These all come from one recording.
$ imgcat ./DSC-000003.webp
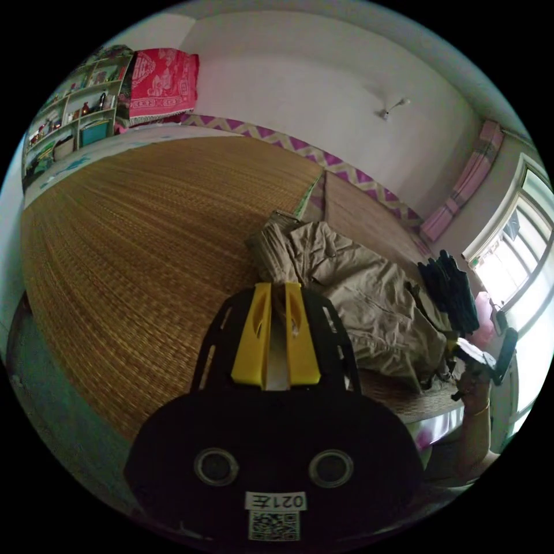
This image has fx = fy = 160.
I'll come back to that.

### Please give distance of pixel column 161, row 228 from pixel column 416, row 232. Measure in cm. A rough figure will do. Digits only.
259

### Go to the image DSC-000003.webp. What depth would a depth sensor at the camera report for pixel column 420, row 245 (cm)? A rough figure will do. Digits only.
125

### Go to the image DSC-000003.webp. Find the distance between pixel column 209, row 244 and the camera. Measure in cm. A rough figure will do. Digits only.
35

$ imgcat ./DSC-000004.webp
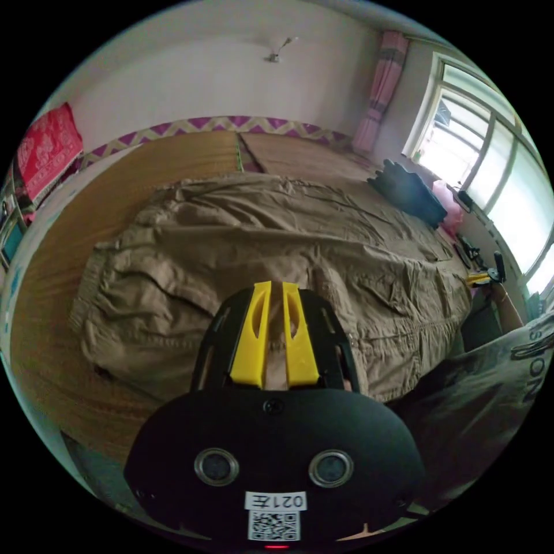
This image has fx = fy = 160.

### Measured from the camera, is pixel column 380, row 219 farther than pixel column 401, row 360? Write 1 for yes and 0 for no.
1

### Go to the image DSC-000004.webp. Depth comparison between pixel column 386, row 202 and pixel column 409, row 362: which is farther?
pixel column 386, row 202

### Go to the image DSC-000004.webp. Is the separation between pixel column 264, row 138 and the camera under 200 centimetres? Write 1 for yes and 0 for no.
1

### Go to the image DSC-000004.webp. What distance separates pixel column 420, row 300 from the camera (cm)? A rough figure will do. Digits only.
31

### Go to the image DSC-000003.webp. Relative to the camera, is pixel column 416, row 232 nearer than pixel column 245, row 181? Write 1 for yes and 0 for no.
0

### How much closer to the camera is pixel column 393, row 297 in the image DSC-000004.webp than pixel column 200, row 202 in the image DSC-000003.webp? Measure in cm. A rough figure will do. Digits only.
13

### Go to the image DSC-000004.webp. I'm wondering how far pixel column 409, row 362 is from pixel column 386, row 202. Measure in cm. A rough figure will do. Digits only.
72

